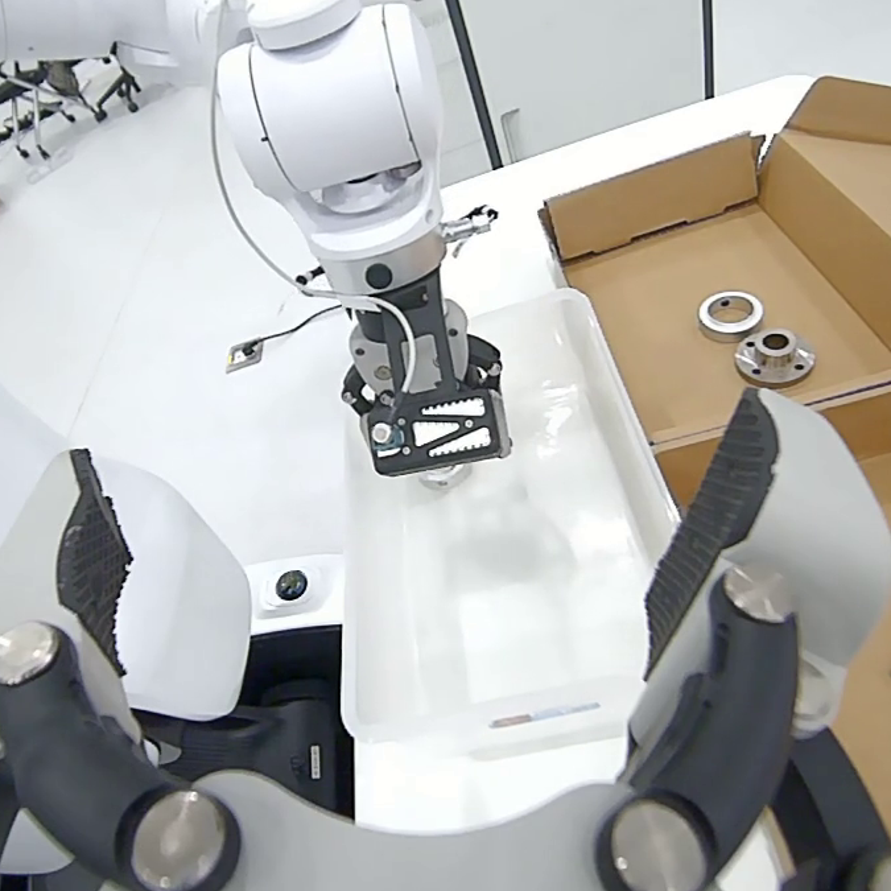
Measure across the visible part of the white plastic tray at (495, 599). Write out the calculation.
Physical size ≈ 31.5 cm
Edge pixels: (506, 754), (514, 305)
Apparent size = √((514 − 506)² + (754 − 305)²) = 449 px
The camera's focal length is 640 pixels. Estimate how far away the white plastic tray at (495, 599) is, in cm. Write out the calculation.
Distance from the camera = focal length × physical size ÷ apparent size = 640 × 31.5 ÷ 449 = 44.9 cm
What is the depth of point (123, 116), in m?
4.419
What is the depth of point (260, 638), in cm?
54.6
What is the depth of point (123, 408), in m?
2.132
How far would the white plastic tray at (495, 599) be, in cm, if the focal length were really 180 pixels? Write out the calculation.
Distance from the camera = focal length × physical size ÷ apparent size = 180 × 31.5 ÷ 449 = 12.6 cm
